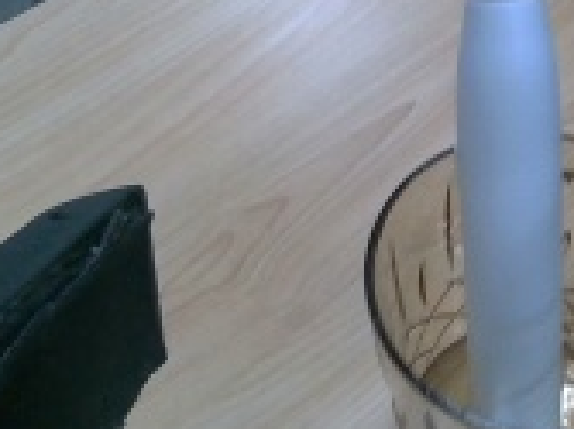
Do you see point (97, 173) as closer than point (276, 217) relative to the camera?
No

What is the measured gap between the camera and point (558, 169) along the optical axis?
0.523 feet

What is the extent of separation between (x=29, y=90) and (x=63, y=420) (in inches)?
12.14

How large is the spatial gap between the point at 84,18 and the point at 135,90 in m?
0.062

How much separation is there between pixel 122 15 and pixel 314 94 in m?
0.116

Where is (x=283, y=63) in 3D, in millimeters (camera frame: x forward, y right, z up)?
(346, -1, 70)

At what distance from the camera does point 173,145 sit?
32.7 cm

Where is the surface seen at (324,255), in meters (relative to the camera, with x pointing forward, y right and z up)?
(0.284, 0.015, -0.015)

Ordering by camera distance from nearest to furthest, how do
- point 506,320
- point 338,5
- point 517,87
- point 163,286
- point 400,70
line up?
point 517,87
point 506,320
point 163,286
point 400,70
point 338,5

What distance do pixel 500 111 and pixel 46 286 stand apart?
0.104 meters

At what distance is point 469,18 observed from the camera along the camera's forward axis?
5.87 inches

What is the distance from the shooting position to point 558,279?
0.172 m

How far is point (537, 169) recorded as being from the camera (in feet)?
0.510

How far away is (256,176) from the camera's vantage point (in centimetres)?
31.0

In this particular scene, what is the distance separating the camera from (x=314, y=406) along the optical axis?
0.251 metres

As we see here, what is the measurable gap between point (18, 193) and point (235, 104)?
0.095m

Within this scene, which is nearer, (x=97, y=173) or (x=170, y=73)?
(x=97, y=173)

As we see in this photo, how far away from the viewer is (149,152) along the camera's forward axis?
0.327m

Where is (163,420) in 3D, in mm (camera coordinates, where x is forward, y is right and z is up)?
(258, -39, -67)

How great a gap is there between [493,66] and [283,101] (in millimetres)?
191

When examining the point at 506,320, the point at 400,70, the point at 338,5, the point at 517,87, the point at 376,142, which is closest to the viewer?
the point at 517,87

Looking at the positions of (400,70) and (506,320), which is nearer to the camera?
(506,320)

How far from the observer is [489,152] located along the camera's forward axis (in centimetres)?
15.6
